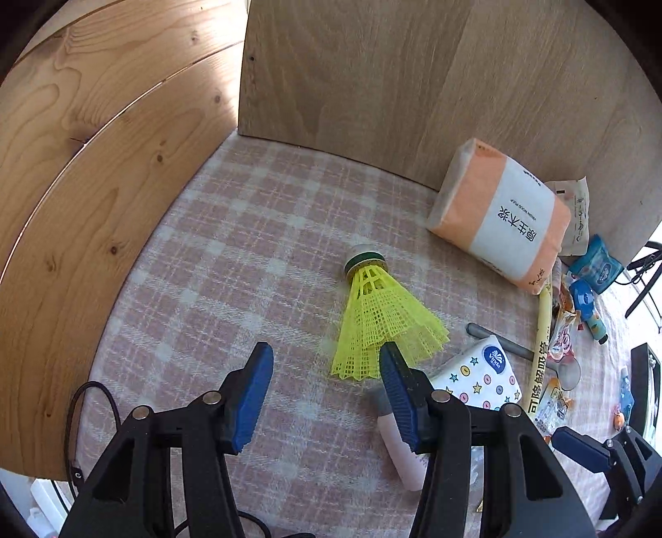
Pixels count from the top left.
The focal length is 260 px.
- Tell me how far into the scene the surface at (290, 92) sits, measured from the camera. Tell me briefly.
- Around 6.9 inches.
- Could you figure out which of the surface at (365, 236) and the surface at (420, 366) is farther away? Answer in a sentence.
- That's the surface at (365, 236).
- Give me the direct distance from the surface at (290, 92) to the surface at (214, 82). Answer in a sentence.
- That's roughly 3.0 inches.
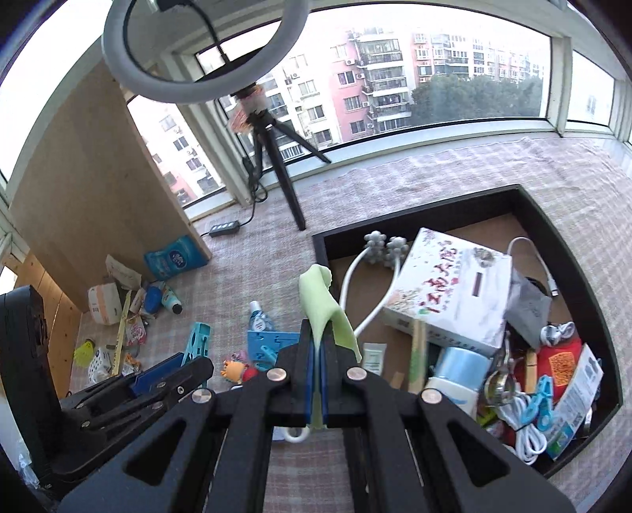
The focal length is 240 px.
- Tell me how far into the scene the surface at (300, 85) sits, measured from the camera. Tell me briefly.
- Around 13.7 inches.
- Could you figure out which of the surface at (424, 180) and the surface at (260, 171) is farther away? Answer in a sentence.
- That's the surface at (260, 171).
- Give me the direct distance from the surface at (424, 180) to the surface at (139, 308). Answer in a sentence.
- That's roughly 23.1 inches.
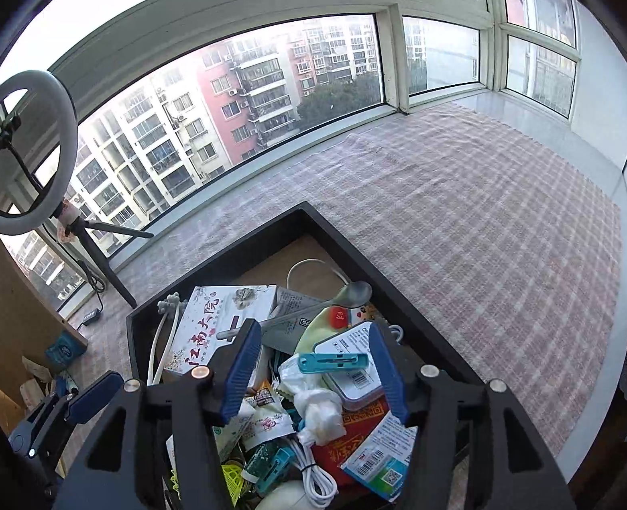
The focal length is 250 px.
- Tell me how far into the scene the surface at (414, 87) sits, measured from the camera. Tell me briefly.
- Around 24.0 inches.
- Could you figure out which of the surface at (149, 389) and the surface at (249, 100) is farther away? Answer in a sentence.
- That's the surface at (249, 100).
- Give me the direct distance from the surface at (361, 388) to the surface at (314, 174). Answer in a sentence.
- That's roughly 15.6 inches.
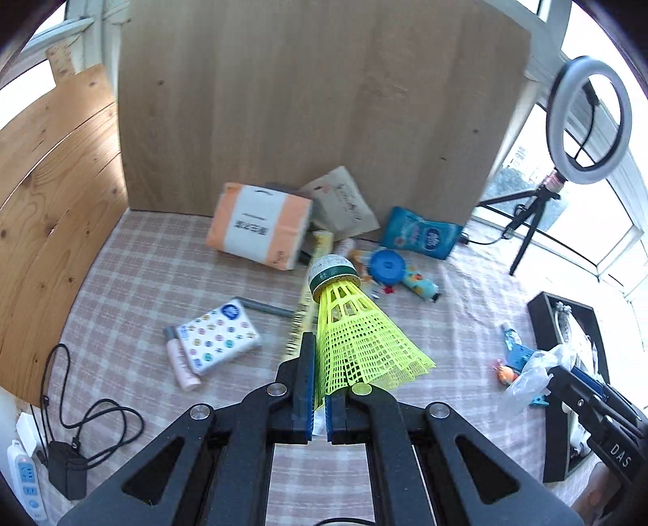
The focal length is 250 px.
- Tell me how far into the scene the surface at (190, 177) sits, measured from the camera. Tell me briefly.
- Around 11.7 inches.
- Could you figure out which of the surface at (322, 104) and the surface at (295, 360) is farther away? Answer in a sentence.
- That's the surface at (322, 104).
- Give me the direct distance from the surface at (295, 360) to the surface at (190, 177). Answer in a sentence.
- That's roughly 12.4 inches.
